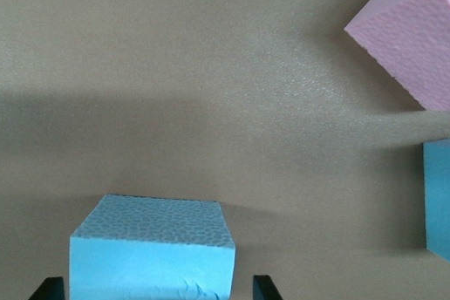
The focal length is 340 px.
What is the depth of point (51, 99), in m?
0.17
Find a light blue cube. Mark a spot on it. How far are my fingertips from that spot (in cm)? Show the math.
Where the fingertips would meet: at (158, 283), depth ≈ 16.4 cm
Light blue cube: at (153, 299), depth ≈ 12.2 cm
Forward = object depth - fingertip depth = 12.2 - 16.4 = -4.2 cm
Right of the fingertips ≈ 0.1 cm
Down from the fingertips ≈ -1.0 cm
Total distance = √(forward² + right² + down²) = √((-4.2)² + 0.1² + (-1.0)²) = 4.3 cm
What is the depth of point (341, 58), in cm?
16.3
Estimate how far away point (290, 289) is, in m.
0.18
